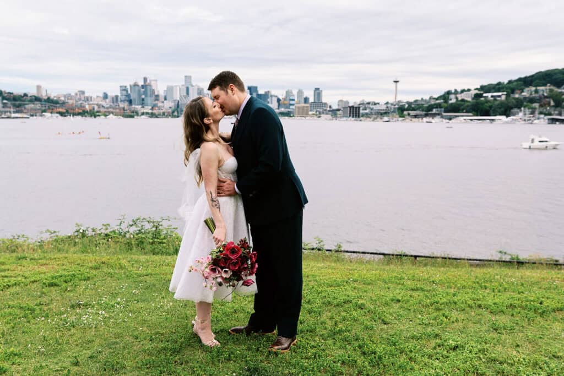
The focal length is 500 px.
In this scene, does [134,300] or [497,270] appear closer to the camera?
[134,300]

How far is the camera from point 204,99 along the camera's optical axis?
4754mm

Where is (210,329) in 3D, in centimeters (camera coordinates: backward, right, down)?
(-526, -76, 150)

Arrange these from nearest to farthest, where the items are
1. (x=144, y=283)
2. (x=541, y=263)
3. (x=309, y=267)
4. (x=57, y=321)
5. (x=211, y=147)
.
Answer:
(x=211, y=147)
(x=57, y=321)
(x=144, y=283)
(x=309, y=267)
(x=541, y=263)

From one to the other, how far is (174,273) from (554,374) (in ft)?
12.3

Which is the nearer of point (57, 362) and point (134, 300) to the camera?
point (57, 362)

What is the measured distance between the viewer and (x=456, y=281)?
7.84m

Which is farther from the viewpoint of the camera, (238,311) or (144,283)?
(144,283)

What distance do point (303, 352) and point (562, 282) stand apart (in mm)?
5147

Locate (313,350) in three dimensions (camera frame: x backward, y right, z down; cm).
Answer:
(-512, 33, 167)

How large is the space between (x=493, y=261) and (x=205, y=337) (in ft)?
28.8

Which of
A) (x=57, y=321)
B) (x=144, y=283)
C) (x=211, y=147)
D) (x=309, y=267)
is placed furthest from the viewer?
(x=309, y=267)

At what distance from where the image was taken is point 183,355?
5.06 metres

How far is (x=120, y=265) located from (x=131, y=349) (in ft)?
12.4

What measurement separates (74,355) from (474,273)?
660 centimetres

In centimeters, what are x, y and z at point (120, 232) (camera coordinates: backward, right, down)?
(-1448, -469, 128)

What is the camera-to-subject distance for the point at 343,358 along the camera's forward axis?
16.2ft

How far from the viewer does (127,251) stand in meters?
11.6

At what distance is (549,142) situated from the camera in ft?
232

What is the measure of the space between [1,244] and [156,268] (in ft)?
20.1

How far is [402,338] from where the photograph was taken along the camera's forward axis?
17.9 feet

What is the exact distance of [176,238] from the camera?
1327 centimetres

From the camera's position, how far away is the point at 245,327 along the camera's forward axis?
5.61 meters
